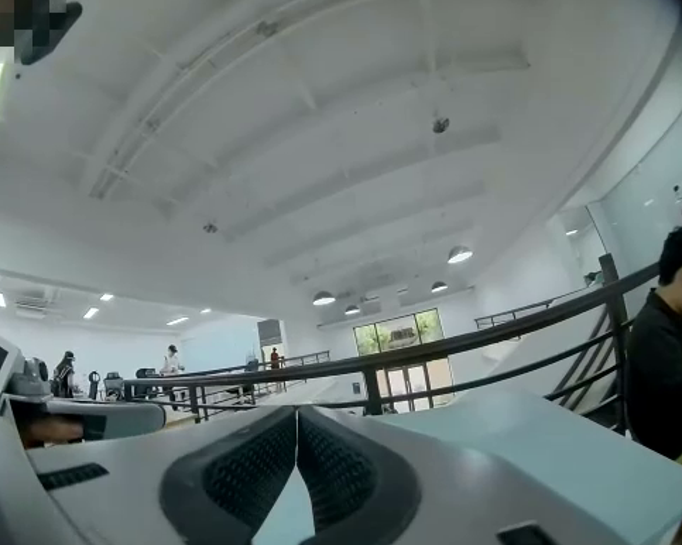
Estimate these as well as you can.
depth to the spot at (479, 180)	415.3 cm
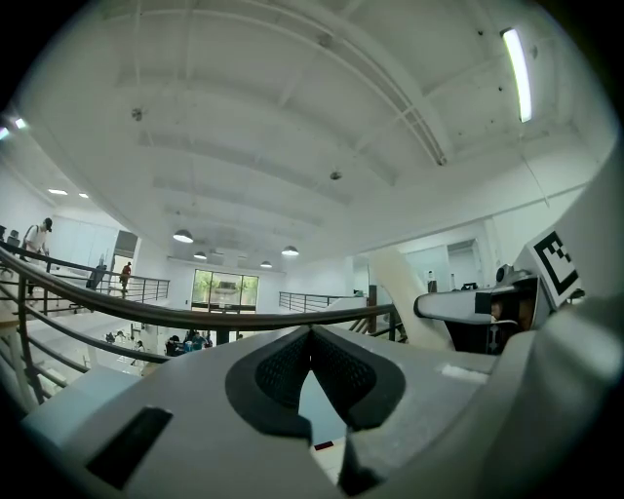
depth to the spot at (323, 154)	276.7 cm
